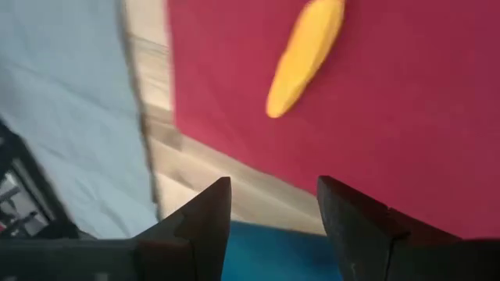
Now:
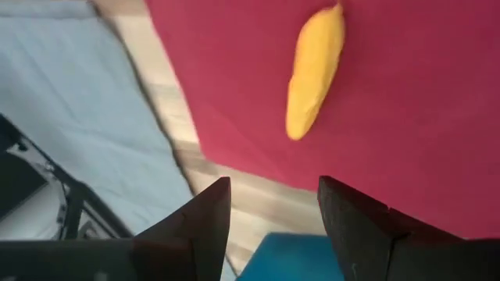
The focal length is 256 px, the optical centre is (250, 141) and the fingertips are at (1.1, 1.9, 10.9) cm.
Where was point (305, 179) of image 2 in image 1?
[275, 163]
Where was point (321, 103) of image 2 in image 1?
[306, 85]
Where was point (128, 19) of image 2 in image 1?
out of view
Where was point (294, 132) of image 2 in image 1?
[273, 109]
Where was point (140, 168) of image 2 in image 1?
[96, 129]
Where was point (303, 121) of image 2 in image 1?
[284, 100]
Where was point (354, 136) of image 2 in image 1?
[328, 123]
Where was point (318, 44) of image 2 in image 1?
[318, 26]
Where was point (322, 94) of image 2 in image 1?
[309, 75]
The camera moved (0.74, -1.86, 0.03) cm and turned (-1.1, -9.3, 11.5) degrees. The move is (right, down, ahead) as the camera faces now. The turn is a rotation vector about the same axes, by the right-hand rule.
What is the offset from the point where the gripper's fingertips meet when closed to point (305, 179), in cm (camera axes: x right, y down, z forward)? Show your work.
Same point in image 1: (275, 163)
Lens distortion: small
Without the rotation = (275, 163) rotated by (1.1, 9.3, -11.5) degrees = (321, 149)
Shift in y = 149 - 179 = -30 px
Pixels from centre = 149 - 141 = 8 px
Depth = (focal length · move down - pixels from centre · move ahead) / shift = (256 · (-1.86) - 8 · 0.03) / (-30) = (-476.16 - 0.24) / (-30) = -476.4 / (-30) = 15.9 cm
Right of the camera = (x - centre x) · depth / focal length = (305 - 250) · 15.9 / 256 = 3.4 cm
Down from the camera = (y - centre y) · depth / focal length = (179 - 141) · 15.9 / 256 = 2.4 cm
Offset = (right, down, depth) - fingertips = (3.4, 2.4, 15.9) - (1.1, 1.9, 10.9) = (2.3, 0.5, 5.0) cm
Is that point where the fingertips would close? no
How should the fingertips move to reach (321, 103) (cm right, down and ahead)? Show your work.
Same point in image 1: (306, 85)
Lens distortion: small
Without the rotation = (306, 85) rotated by (1.1, 9.3, -11.5) degrees = (338, 62)
Shift in y = 62 - 103 = -41 px
Pixels from centre = 62 - 141 = -79 px
Depth = (focal length · move down - pixels from centre · move ahead) / shift = (256 · (-1.86) - (-79) · 0.03) / (-41) = (-476.16 - (-2.37)) / (-41) = -473.79 / (-41) = 11.6 cm
Right of the camera = (x - centre x) · depth / focal length = (321 - 250) · 11.6 / 256 = 3.2 cm
Down from the camera = (y - centre y) · depth / focal length = (103 - 141) · 11.6 / 256 = -1.7 cm
Offset = (right, down, depth) - fingertips = (3.2, -1.7, 11.6) - (1.1, 1.9, 10.9) = (2.1, -3.6, 0.7) cm
Is that point where the fingertips would close? no
